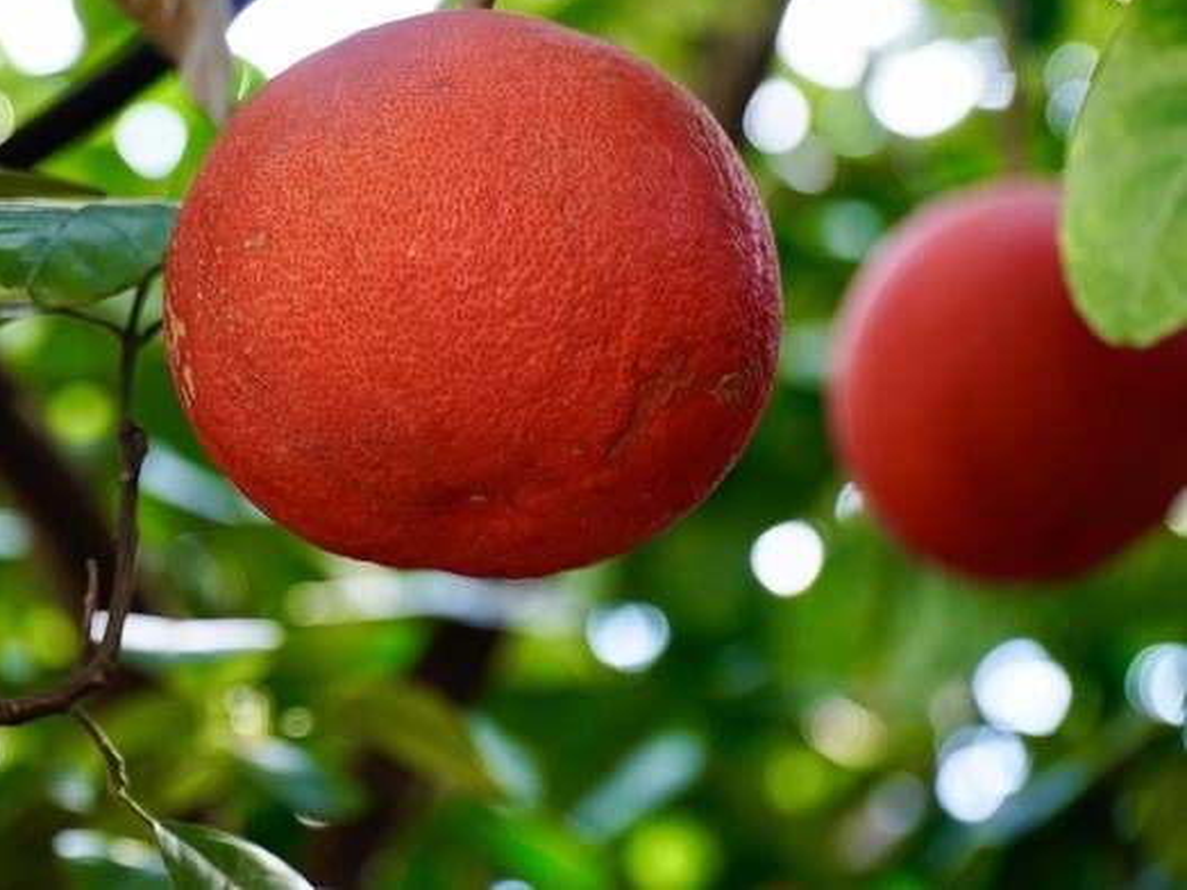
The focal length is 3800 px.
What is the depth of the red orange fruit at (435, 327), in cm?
68.4
